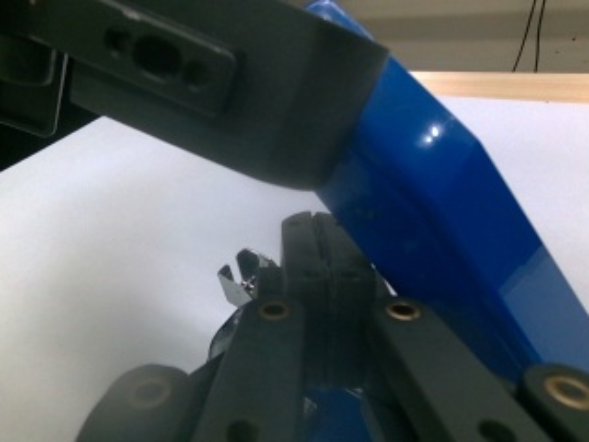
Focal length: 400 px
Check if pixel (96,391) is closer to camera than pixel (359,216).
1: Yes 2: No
2
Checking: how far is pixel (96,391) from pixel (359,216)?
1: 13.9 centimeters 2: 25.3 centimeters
1
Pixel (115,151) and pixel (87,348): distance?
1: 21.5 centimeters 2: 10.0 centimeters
1
